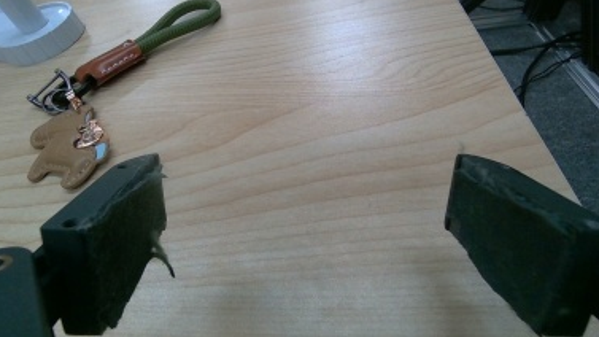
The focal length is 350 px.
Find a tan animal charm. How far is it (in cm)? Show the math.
Location: (70, 139)
Endpoints: (27, 173), (103, 130)
Size in pixels = √((103 - 27)² + (173 - 130)²) = 87 px
Real size ≈ 4.1 cm
Depth = focal length × real size / size in pixels = 350 × 4.1 / 87 = 16.5 cm
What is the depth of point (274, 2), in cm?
23.8
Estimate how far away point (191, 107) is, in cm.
18.2
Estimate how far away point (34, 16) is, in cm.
24.0
